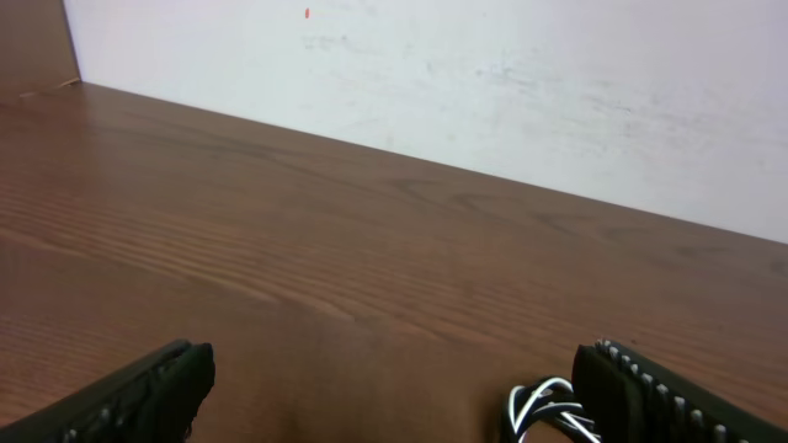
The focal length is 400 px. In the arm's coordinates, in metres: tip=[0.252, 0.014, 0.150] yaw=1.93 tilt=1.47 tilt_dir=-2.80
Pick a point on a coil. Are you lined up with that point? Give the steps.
Coil: pixel (549, 405)
Spot straight below the gripper: below the image
Offset right in the image: about 0.123 m
Offset up in the image: about 0.087 m
Image right, in the arm's axes = (cos(yaw), sin(yaw)) = (cos(1.93), sin(1.93)) = (-0.352, 0.936)
Image up, in the arm's axes = (-sin(yaw), cos(yaw)) = (-0.936, -0.352)
Move = offset right * image right + offset up * image up = 0.123 * (-0.352, 0.936) + 0.087 * (-0.936, -0.352) = (-0.125, 0.085) m
Goal = tip + move = (0.252, 0.014) + (-0.125, 0.085) = (0.127, 0.099) m
Length of the move = sqrt((-0.125)^2 + 0.085^2) = 0.151 m
Lined up (within 0.02 m)? 0.151 >= 0.02, so no
